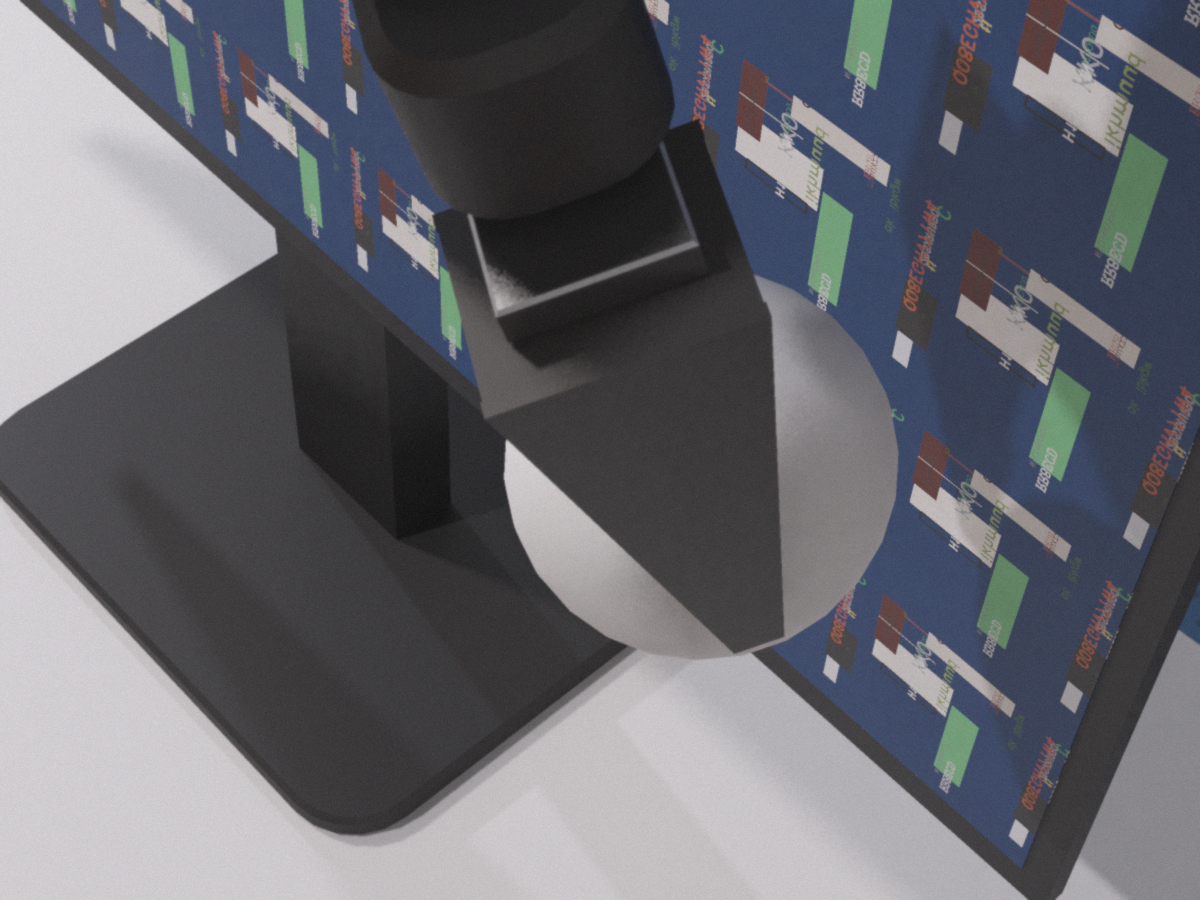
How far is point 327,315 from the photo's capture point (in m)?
0.721

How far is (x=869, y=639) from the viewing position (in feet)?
1.797

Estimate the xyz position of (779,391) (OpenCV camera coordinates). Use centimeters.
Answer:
(2.8, -0.9, 35.1)

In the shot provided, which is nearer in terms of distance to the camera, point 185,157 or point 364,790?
point 364,790

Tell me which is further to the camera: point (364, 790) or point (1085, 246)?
point (364, 790)

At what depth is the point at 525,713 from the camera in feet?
2.435

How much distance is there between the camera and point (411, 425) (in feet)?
2.430

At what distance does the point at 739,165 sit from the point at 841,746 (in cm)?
31.7

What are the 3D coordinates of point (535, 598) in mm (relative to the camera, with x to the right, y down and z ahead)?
(-22, 51, 769)

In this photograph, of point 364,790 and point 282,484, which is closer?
point 364,790

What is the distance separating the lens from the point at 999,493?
1.551 feet

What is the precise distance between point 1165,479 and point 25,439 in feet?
1.609

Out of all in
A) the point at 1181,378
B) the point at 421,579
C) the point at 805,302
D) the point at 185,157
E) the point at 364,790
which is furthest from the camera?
the point at 185,157

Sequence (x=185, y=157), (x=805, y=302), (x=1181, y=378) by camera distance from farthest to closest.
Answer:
(x=185, y=157)
(x=1181, y=378)
(x=805, y=302)

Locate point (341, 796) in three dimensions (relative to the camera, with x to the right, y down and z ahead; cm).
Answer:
(-8.3, 11.2, 71.9)

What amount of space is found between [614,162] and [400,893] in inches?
19.68

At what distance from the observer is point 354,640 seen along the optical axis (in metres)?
0.756

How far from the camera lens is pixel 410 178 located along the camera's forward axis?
1.972ft

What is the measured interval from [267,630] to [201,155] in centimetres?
16.4

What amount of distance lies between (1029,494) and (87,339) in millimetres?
479

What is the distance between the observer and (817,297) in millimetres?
485

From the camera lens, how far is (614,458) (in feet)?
0.875

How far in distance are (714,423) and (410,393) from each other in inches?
18.43
